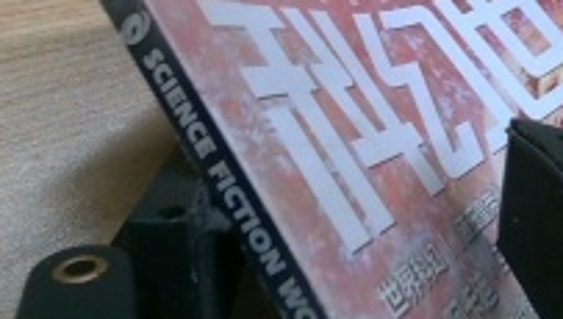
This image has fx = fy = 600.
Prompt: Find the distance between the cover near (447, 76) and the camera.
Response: Somewhere near 13.2 cm.

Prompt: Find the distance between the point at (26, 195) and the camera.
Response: Somewhere near 9.9 cm.

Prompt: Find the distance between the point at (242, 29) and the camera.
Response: Somewhere near 9.5 cm.

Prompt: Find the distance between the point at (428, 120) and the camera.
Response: Somewhere near 12.1 cm.

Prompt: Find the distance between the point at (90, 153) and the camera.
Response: Somewhere near 10.7 cm.

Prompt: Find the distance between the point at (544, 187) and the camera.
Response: Somewhere near 8.5 cm.

